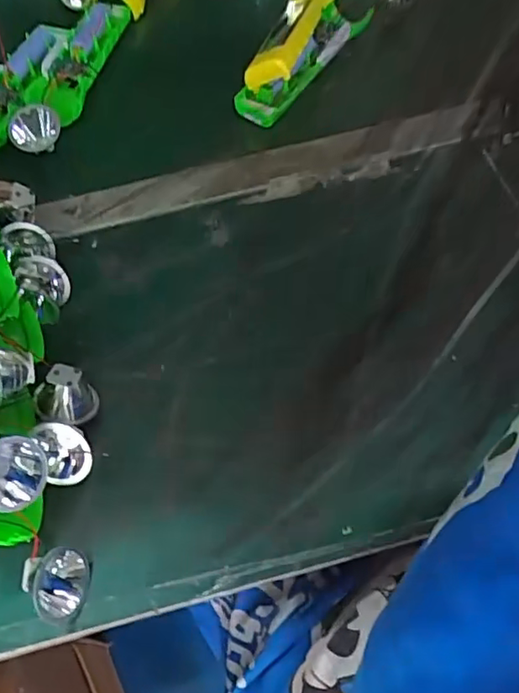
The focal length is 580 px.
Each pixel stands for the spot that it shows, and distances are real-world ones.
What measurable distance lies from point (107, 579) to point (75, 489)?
0.206 ft

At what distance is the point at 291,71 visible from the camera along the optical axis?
51.3 cm

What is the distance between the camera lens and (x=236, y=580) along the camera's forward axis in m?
0.354

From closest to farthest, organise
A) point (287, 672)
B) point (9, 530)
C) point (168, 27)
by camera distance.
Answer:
point (9, 530) → point (287, 672) → point (168, 27)

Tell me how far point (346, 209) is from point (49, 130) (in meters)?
0.267

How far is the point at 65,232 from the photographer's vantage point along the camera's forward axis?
1.518ft

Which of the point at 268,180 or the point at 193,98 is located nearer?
the point at 268,180

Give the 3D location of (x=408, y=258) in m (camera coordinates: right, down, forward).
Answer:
(0.113, -0.067, 0.468)

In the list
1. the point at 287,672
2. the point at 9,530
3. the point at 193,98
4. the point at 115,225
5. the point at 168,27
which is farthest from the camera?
the point at 193,98

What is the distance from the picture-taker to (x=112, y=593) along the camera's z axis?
347mm

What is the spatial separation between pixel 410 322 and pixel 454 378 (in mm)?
53

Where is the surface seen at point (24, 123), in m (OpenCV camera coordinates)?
(-0.203, -0.191, 0.495)

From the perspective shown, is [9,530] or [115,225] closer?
[9,530]

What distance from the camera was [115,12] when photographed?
583mm

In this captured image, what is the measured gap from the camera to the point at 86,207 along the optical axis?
479 millimetres

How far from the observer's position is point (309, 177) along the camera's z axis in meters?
0.507

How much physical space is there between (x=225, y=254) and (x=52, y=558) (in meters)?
0.261

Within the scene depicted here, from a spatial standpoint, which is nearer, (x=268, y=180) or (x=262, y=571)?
(x=262, y=571)

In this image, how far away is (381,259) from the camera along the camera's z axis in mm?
471

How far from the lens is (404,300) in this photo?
46.2 cm

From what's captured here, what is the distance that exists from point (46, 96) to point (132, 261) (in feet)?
0.588

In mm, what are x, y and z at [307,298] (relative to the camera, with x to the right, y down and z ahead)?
(36, -36, 466)

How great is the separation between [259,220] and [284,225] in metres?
0.020
